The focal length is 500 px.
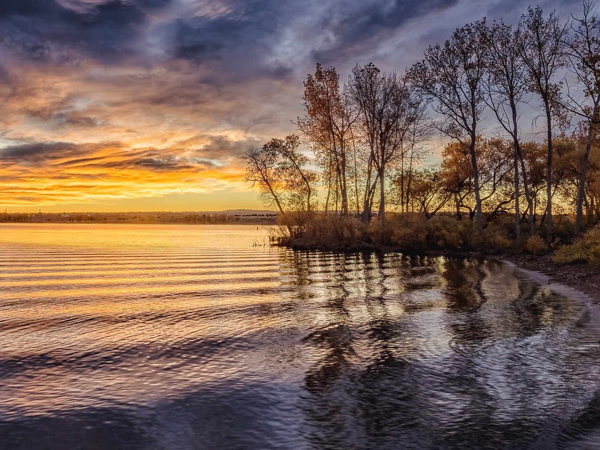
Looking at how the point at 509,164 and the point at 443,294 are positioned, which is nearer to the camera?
the point at 443,294

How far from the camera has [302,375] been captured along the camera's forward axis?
27.2ft

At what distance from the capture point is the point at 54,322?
38.4 ft

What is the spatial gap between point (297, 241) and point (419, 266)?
18.5 meters

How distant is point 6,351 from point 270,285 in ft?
38.2

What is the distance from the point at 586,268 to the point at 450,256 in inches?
530

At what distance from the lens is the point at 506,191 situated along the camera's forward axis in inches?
2075

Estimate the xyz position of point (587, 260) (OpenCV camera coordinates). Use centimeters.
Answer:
(1374, 168, 2680)

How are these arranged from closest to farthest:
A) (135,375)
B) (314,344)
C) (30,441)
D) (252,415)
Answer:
(30,441) < (252,415) < (135,375) < (314,344)

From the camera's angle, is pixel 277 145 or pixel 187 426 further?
pixel 277 145

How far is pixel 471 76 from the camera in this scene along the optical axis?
41.5 m

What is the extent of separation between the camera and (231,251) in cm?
4044

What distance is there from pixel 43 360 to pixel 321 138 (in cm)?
4202

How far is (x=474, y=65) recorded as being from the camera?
41239 millimetres

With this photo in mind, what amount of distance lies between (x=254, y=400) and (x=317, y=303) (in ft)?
28.3

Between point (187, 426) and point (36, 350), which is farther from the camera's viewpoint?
point (36, 350)

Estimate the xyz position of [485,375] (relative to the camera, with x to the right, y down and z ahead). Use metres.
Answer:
(2.95, 2.45, 8.75)

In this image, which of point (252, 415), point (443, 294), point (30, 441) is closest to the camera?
point (30, 441)

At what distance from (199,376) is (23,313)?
7.49 m

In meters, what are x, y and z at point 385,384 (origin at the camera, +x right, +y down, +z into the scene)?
(1.26, 2.45, 8.06)

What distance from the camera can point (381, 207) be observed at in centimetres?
4721

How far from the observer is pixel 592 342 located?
448 inches

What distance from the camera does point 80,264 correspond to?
2813 centimetres
